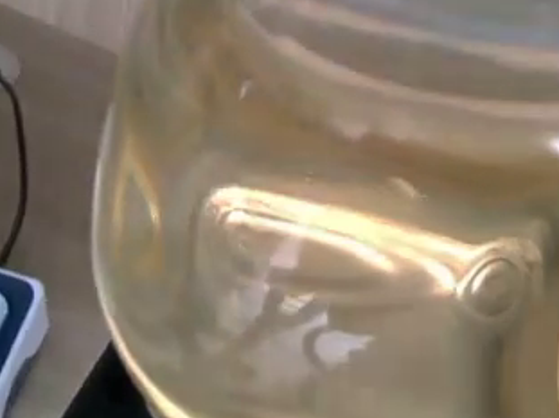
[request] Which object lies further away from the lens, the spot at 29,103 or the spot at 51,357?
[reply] The spot at 29,103.
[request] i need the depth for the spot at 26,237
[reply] 17.8 in.
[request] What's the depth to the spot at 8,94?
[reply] 20.4 in.
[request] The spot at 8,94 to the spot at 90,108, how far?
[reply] 2.6 in.
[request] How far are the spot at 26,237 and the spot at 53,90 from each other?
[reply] 6.0 in.
